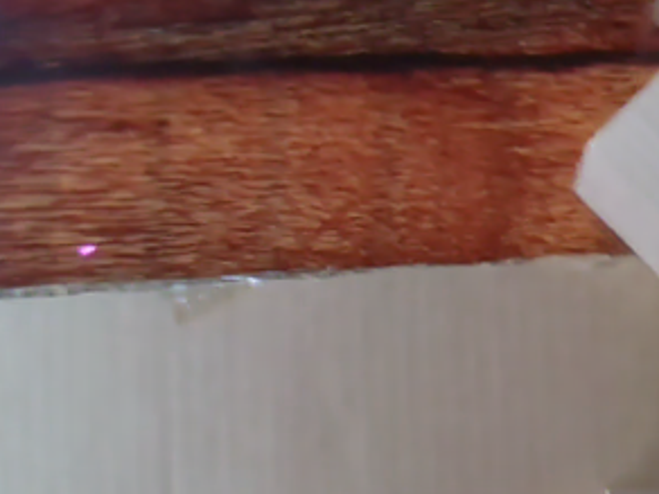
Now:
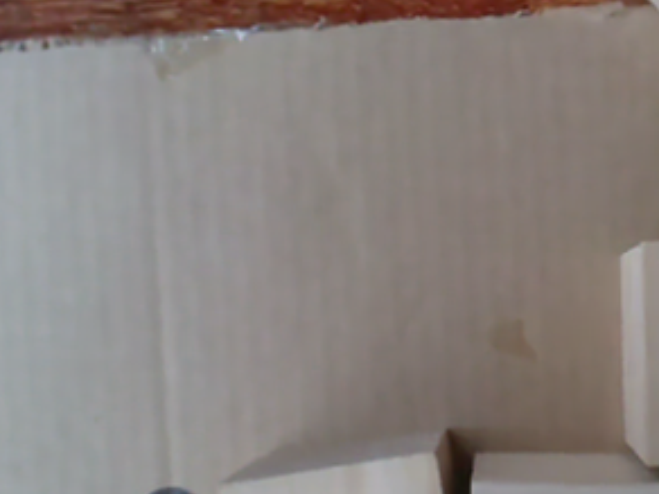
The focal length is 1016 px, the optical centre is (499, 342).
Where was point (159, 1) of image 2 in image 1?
[178, 246]
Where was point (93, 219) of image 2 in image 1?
[114, 453]
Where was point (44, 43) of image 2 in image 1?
[70, 289]
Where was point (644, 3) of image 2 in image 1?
[629, 253]
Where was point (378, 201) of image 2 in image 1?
[380, 437]
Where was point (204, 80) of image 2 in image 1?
[218, 323]
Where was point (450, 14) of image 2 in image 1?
[448, 259]
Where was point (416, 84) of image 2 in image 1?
[416, 327]
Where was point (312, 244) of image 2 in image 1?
[318, 477]
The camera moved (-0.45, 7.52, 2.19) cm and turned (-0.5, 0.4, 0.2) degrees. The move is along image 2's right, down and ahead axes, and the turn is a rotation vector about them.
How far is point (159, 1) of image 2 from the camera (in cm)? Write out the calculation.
Same point in image 1: (178, 246)
Lens distortion: small
Corrected for the turn = (178, 246) rotated by (0.5, -0.4, -0.2) degrees = (170, 238)
Disparity in y = 238 - 1 = 237 px
Pixels from centre = 238 - 342 = -104 px
Depth = (focal length * move down - pixels from centre * move ahead) / disparity = (1016 * 7.52 - (-104) * 2.19) / 237 = (7640.32 - (-227.76)) / 237 = 7868.08 / 237 = 33.2 cm
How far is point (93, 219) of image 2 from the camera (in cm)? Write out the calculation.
Same point in image 1: (114, 453)
Lens distortion: small
Corrected for the turn = (114, 453) rotated by (0.5, -0.4, -0.2) degrees = (107, 446)
Disparity in y = 446 - 219 = 227 px
Pixels from centre = 446 - 342 = 104 px
Depth = (focal length * move down - pixels from centre * move ahead) / disparity = (1016 * 7.52 - 104 * 2.19) / 227 = (7640.32 - 227.76) / 227 = 7412.56 / 227 = 32.7 cm
